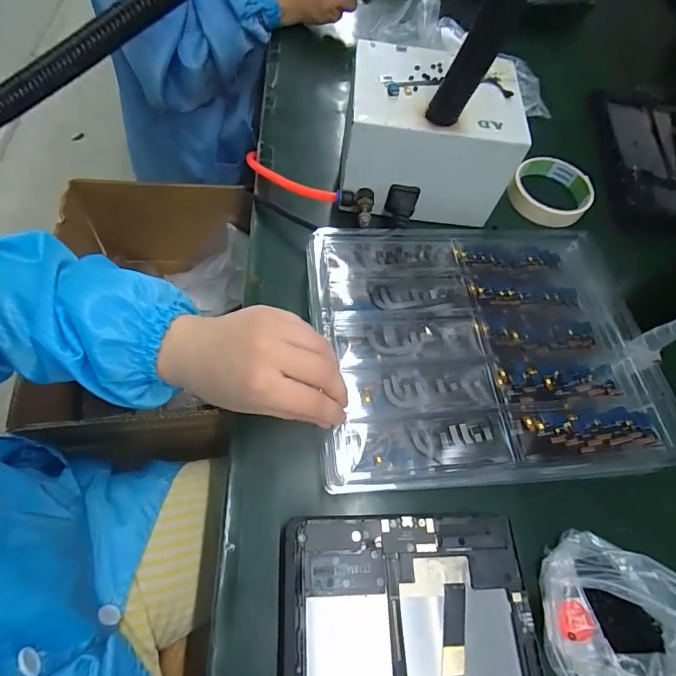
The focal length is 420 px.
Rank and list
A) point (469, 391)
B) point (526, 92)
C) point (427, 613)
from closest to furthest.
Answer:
point (427, 613) → point (469, 391) → point (526, 92)

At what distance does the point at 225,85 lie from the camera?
2.164 feet

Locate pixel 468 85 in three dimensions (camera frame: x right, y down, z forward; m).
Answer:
(0.103, -0.201, 0.344)

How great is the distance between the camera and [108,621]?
35.5 cm

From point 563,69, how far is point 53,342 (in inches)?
56.69

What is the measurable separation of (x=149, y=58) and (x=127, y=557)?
24.47 inches

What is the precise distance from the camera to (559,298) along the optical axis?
0.39 m

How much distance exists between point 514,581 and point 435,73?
435mm

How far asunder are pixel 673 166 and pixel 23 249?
0.68 meters

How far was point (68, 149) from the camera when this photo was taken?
4.740 feet

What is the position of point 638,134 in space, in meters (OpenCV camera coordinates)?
(0.371, -0.250, 0.538)

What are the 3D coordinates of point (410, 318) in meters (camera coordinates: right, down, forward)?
(0.061, -0.016, 0.361)

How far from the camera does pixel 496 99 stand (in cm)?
39.9

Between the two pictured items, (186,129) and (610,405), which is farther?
(186,129)

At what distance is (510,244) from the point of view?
0.41m

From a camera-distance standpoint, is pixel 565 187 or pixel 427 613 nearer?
pixel 427 613

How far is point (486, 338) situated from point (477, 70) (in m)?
0.21

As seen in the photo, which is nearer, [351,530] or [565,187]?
[351,530]

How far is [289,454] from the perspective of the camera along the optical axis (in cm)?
35.5

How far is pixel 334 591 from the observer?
0.26 m

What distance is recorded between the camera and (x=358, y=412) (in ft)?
1.02

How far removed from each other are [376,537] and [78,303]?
0.25 m

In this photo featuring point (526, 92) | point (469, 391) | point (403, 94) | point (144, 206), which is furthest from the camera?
point (144, 206)
